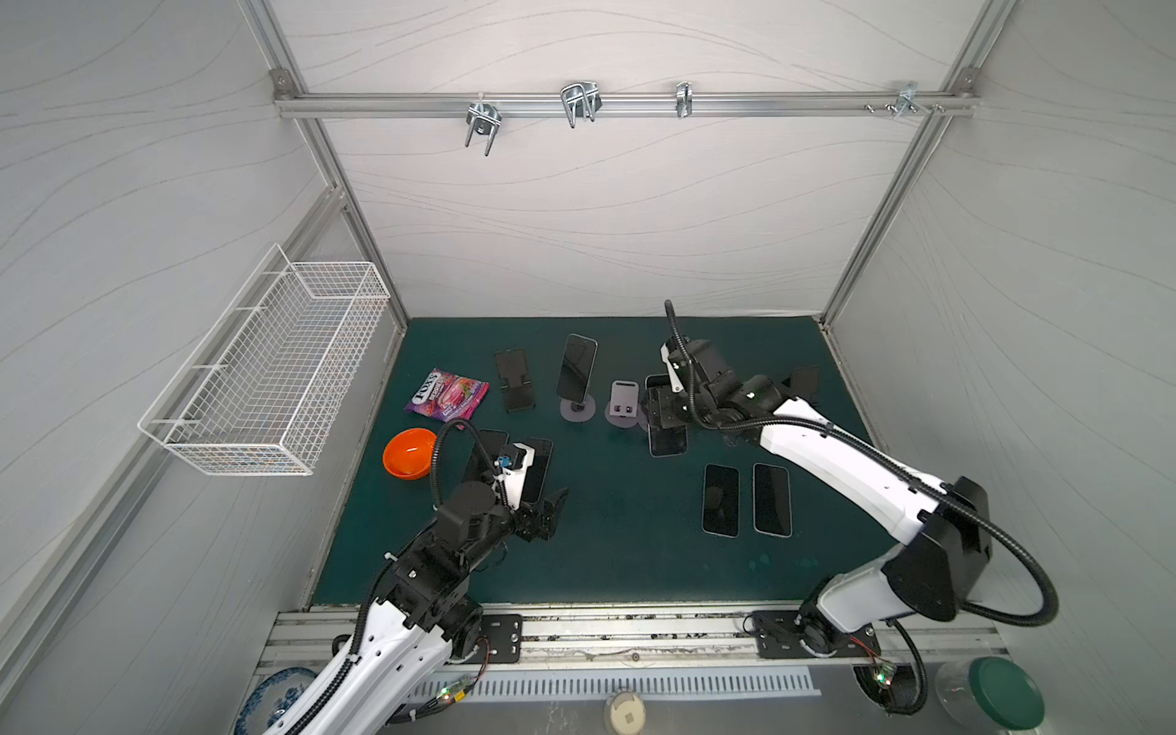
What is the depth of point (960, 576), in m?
0.431
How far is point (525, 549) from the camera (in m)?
0.692
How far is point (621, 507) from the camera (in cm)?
90.1
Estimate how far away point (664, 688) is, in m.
0.716
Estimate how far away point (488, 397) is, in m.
1.084
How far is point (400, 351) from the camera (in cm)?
119.6
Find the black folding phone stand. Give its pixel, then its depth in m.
(512, 365), 1.022 m
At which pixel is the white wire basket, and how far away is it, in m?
(278, 367), 0.724 m
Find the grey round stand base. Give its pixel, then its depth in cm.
(573, 410), 105.4 cm
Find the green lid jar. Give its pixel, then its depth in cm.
(988, 694), 61.9 cm
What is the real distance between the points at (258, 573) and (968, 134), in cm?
145.4
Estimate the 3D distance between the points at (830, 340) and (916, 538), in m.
0.931
